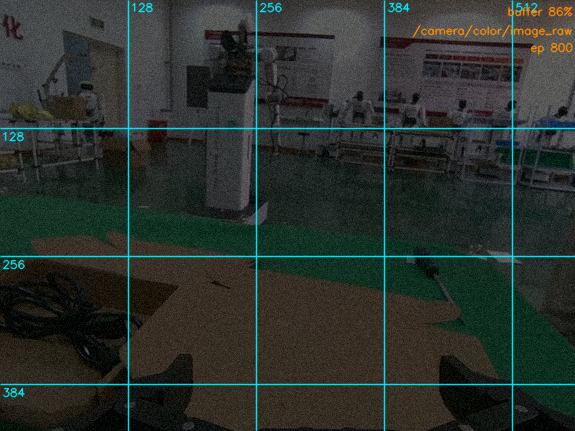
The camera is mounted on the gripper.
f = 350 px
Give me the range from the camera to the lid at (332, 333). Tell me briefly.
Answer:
Close to 41 centimeters.
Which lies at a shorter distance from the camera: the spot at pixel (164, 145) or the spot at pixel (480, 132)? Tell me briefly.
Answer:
The closer one is the spot at pixel (480, 132).
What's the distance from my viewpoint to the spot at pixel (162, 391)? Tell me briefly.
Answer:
About 12 centimeters.
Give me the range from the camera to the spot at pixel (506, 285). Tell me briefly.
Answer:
Estimated at 62 centimeters.
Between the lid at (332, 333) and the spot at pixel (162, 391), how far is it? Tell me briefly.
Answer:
~31 centimeters
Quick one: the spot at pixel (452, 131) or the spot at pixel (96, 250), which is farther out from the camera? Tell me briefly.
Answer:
The spot at pixel (452, 131) is farther.
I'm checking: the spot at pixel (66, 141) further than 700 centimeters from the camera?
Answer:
No.
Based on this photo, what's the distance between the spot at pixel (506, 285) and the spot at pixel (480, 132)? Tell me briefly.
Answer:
Roughly 611 centimeters in a straight line.
